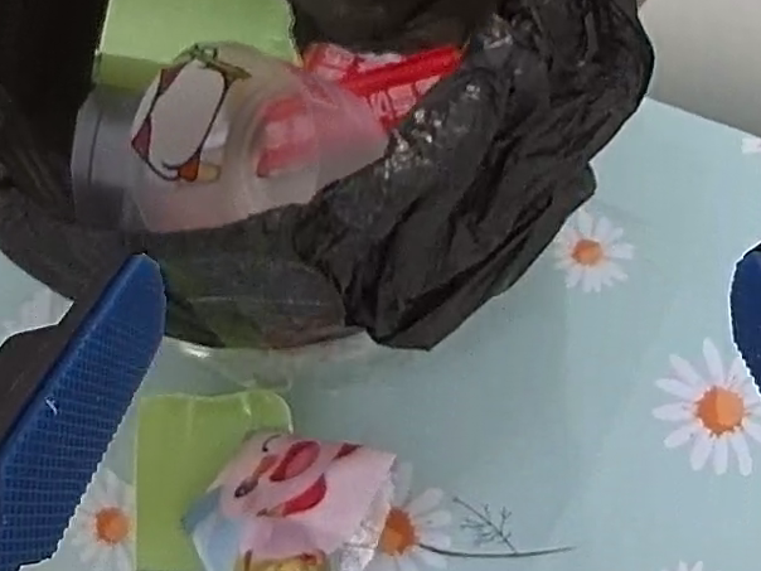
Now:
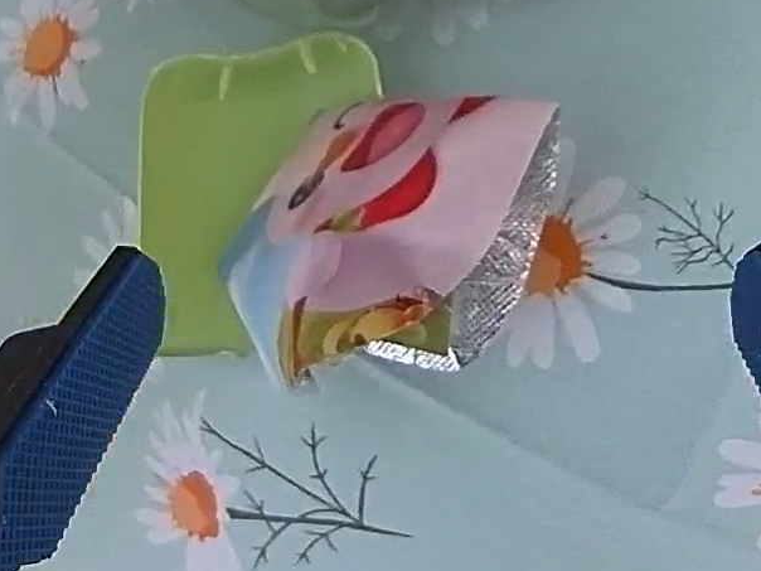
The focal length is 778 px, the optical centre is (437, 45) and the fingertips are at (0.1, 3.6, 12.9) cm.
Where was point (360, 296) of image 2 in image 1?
[283, 552]
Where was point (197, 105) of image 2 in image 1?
[170, 420]
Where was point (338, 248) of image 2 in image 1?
[270, 526]
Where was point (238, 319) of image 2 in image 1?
[198, 557]
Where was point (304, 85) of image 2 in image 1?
[242, 419]
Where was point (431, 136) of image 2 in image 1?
[323, 466]
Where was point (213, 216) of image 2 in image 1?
[180, 489]
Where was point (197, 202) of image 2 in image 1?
[170, 480]
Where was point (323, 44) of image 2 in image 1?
[256, 397]
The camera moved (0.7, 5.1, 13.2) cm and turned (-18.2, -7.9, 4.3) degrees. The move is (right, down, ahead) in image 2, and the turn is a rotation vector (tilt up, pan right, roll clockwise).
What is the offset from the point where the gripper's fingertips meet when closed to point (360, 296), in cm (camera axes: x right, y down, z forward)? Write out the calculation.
Same point in image 1: (283, 552)
Lens distortion: too large to triangulate
Depth by eye ≈ 14.4 cm
Right of the camera ≈ -1.5 cm
Down from the camera ≈ 4.9 cm
Offset = (right, down, depth) - fingertips = (-1.5, 4.9, 14.4) - (0.1, 3.6, 12.9) = (-1.6, 1.3, 1.5) cm
Between the fingers? maybe
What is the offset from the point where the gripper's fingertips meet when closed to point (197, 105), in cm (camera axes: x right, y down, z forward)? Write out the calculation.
Same point in image 1: (170, 420)
Lens distortion: too large to triangulate
Depth by eye ≈ 21.2 cm
Right of the camera ≈ -6.8 cm
Down from the camera ≈ 1.7 cm
Offset = (right, down, depth) - fingertips = (-6.8, 1.7, 21.2) - (0.1, 3.6, 12.9) = (-6.9, -1.9, 8.3) cm
Between the fingers? no
